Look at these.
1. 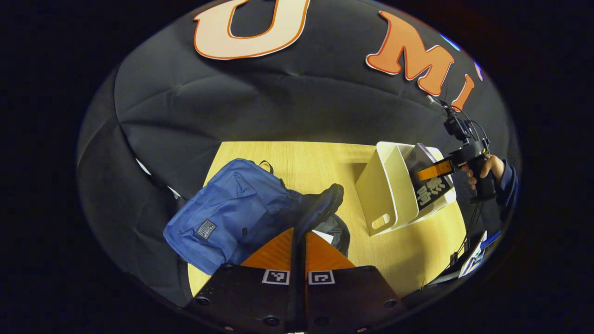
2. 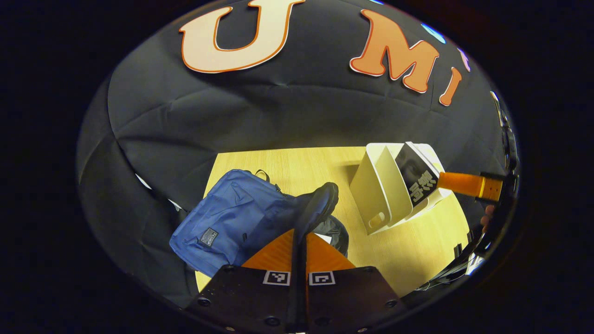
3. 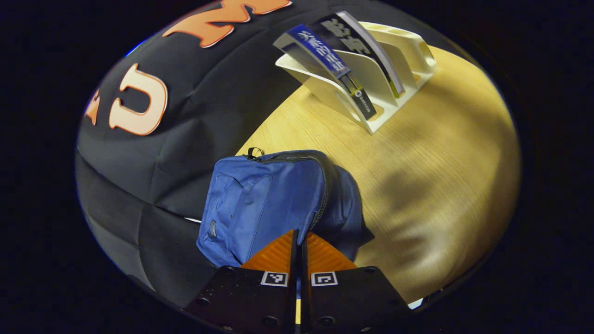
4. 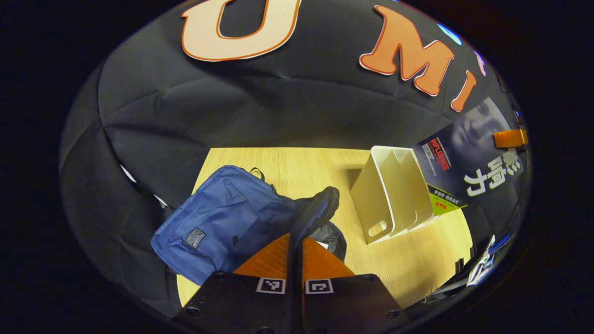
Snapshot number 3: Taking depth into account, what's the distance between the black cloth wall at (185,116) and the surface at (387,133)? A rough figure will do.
616 mm

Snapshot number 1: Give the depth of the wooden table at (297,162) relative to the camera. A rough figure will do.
538 mm

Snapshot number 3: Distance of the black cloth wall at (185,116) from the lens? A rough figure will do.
394 mm

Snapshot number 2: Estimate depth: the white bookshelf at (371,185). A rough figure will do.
368 mm

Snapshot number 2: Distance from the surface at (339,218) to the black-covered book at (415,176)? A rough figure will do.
277 mm

